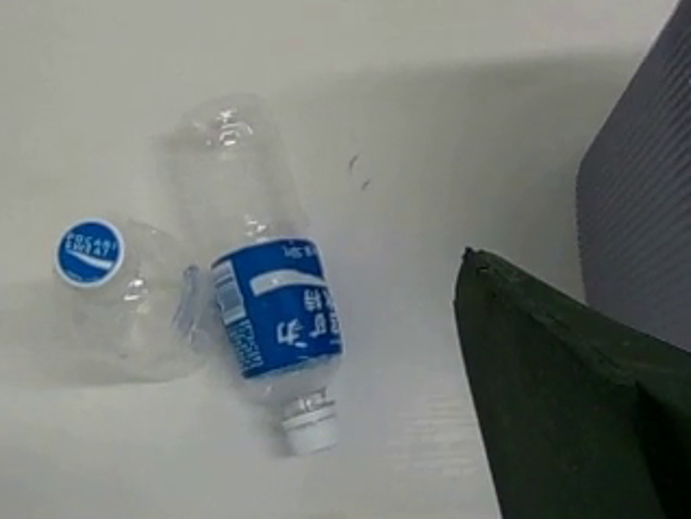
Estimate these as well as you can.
1. Check whether the blue-capped bottle near (116, 279) lies at a greater depth than pixel (70, 389). True or false?
False
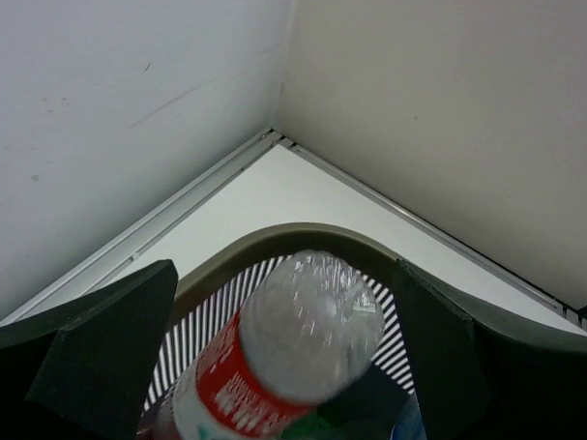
2. Check whether the red-labelled bottle near (294, 347) lies at a greater depth than pixel (572, 149). True or false?
False
